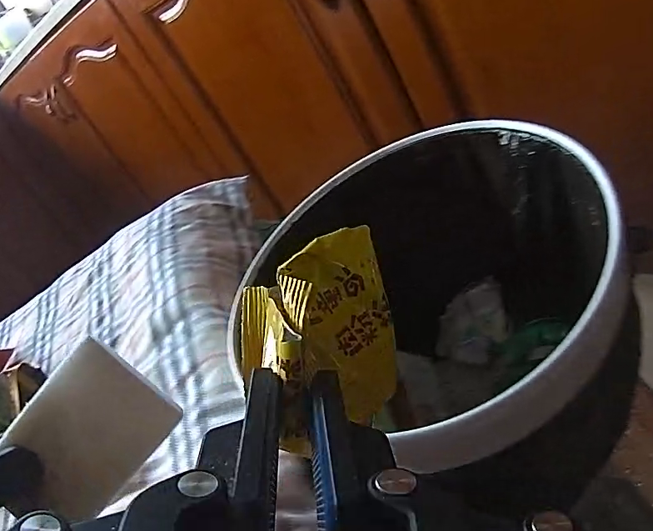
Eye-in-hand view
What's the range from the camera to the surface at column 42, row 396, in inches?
6.4 inches from the camera.
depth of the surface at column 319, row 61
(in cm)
68.4 centimeters.
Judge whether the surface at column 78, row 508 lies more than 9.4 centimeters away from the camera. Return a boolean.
True
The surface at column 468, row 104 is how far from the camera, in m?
Depth: 0.626 meters.
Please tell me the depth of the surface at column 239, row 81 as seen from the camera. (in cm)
That's 79.3 centimeters.
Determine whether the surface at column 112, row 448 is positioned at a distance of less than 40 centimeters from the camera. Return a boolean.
True
